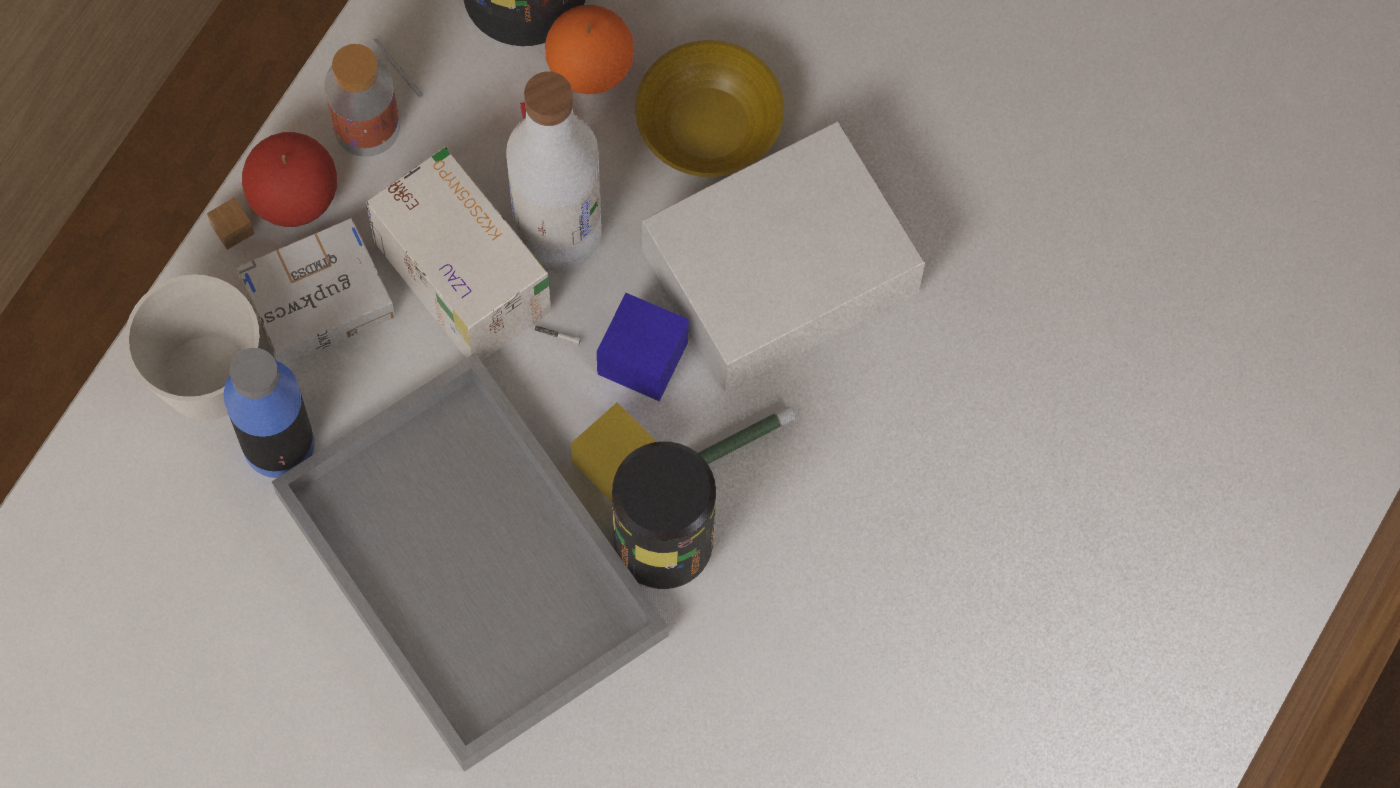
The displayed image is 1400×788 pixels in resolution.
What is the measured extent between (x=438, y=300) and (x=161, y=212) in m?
0.80

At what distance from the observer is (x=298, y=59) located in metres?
3.00

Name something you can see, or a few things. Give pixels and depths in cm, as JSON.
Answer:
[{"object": "box", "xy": [782, 255], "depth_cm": 223.3}, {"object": "block", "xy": [642, 346], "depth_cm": 222.2}]

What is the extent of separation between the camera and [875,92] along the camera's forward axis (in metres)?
2.33

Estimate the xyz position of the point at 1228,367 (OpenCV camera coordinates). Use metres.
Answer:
(0.361, -0.018, 2.272)

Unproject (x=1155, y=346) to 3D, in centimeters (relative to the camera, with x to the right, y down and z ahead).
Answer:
(31.1, -3.2, 227.6)

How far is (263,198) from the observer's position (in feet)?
7.38

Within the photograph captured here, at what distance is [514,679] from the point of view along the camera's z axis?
2191mm

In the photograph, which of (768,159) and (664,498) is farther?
(768,159)

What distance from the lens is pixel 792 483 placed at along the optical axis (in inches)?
88.23

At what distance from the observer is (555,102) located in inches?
81.80

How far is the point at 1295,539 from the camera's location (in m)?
2.23

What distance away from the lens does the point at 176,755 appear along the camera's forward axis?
2.17m

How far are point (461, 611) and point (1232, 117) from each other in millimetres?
642

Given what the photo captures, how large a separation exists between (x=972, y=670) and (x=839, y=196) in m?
0.33

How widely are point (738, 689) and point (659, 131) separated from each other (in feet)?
1.31
